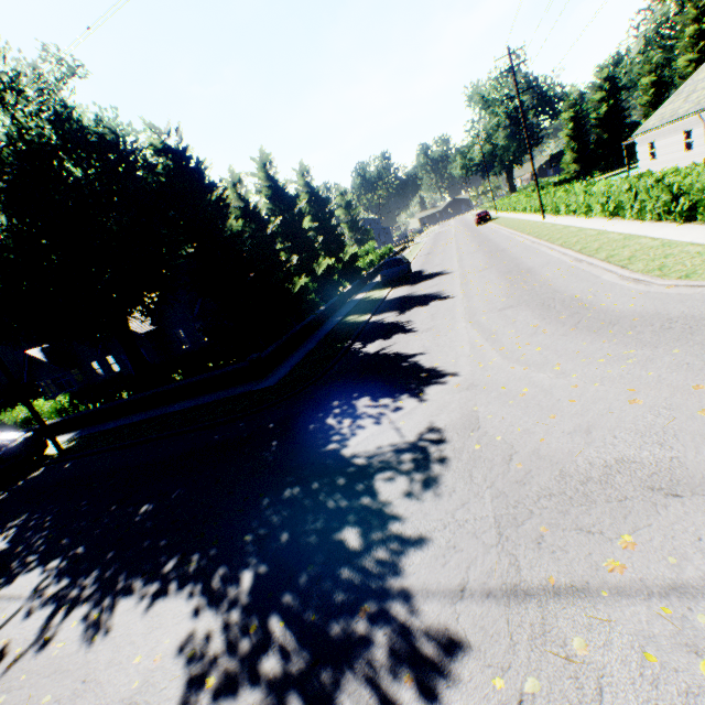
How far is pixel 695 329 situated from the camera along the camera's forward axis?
614 centimetres

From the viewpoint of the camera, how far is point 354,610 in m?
3.68

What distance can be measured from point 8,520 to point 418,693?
12432 mm

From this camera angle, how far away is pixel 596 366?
6.21 metres

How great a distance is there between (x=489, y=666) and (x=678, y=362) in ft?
17.4

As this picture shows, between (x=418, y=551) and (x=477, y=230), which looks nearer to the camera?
(x=418, y=551)

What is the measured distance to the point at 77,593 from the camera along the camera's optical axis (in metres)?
5.66

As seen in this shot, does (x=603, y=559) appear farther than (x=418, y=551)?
No

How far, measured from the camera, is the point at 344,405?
339 inches

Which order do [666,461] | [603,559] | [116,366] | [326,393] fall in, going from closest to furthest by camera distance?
[603,559], [666,461], [326,393], [116,366]

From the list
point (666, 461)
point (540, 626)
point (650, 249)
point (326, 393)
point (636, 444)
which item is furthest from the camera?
point (650, 249)

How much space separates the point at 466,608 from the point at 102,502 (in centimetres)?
897

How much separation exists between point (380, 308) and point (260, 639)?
1601 cm

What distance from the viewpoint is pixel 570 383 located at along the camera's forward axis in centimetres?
602

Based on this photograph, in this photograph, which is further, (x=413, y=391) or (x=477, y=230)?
(x=477, y=230)

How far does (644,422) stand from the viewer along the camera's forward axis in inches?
181

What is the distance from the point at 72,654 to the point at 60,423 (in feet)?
59.1

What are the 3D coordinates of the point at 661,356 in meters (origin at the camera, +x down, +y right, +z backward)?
(0.06, 5.08, -5.79)

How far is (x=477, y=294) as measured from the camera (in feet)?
45.7

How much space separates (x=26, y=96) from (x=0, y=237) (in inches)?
220

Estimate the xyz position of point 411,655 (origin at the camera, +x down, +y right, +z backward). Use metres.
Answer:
(2.67, 0.52, -3.10)

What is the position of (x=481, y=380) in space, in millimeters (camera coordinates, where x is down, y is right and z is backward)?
(579, 2668, -7266)

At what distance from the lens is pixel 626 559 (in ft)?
10.5
